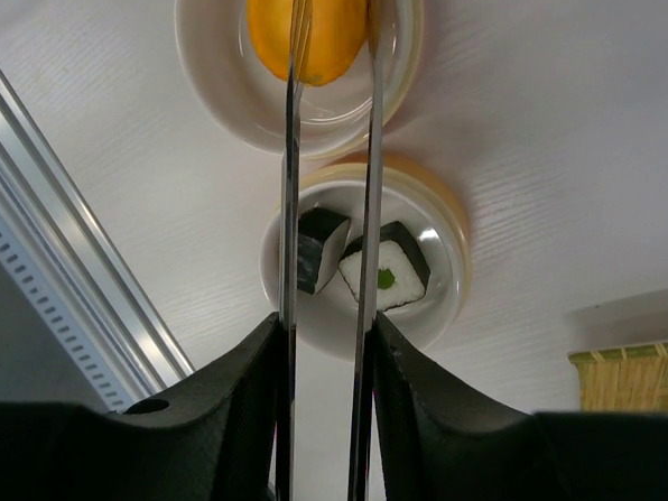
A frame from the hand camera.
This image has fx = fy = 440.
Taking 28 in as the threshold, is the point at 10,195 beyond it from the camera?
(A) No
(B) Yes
(A)
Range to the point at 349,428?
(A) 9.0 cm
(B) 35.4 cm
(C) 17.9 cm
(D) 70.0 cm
(B)
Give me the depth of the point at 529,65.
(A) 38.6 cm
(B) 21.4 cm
(B)
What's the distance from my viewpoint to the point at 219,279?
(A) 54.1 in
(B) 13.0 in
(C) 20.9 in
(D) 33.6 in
(B)
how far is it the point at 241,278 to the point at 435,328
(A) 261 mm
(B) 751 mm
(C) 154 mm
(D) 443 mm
(C)
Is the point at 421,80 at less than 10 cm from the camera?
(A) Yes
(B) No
(B)
